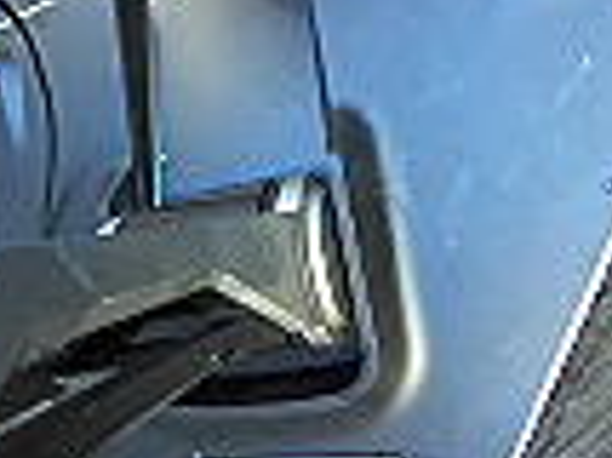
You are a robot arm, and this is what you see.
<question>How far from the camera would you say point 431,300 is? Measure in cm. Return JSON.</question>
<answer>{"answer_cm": 39.1}</answer>
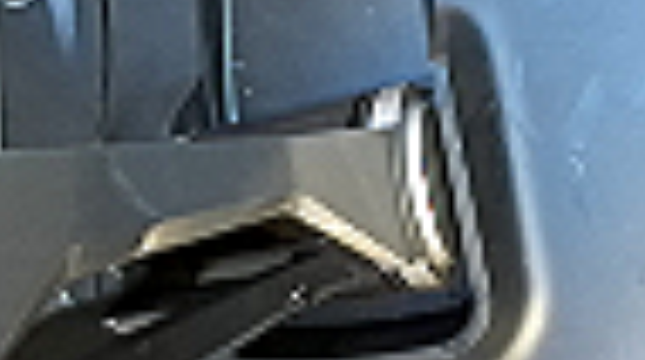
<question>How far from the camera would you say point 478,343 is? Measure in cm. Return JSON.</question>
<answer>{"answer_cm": 37.2}</answer>
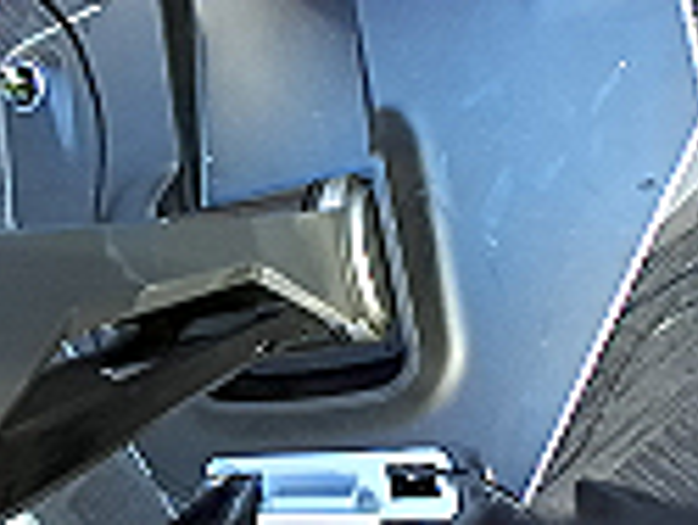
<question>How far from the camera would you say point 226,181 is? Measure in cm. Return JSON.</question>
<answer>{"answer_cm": 48.9}</answer>
